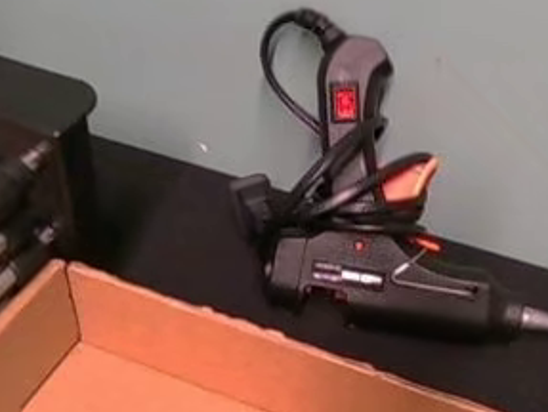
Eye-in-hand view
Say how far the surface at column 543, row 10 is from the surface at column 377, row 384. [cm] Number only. 14.3
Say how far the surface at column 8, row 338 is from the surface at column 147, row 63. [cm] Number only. 15.8
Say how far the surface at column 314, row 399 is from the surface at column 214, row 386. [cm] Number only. 3.9
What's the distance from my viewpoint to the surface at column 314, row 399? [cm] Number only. 24.7
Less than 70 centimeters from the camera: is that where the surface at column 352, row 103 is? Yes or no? Yes
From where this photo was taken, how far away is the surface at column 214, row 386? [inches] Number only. 10.5
